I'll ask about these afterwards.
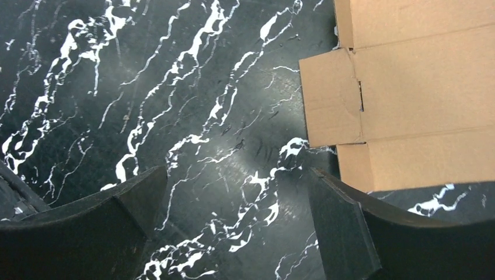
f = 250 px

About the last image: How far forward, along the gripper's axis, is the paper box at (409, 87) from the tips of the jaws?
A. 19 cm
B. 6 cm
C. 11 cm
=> C. 11 cm
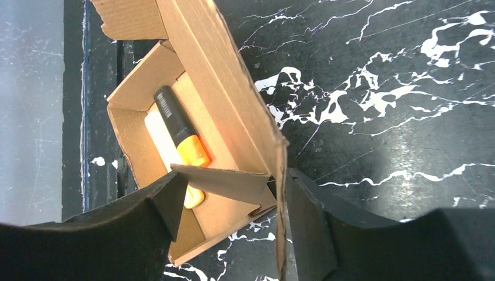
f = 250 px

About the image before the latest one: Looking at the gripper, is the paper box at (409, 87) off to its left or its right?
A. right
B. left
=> A. right
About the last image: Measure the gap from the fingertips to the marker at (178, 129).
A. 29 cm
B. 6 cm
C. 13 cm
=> C. 13 cm
